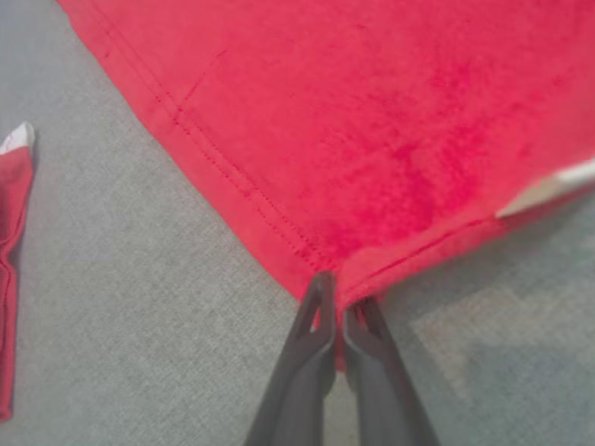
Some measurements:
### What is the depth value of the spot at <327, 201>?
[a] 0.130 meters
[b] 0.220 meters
a

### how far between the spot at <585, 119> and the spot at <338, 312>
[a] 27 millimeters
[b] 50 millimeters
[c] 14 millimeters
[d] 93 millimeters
d

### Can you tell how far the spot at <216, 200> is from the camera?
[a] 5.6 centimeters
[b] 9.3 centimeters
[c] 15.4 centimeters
c

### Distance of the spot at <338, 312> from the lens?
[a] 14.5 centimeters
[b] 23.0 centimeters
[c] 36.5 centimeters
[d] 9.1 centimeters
d

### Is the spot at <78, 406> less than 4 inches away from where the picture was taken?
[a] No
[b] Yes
a

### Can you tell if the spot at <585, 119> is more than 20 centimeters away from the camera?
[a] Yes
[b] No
b

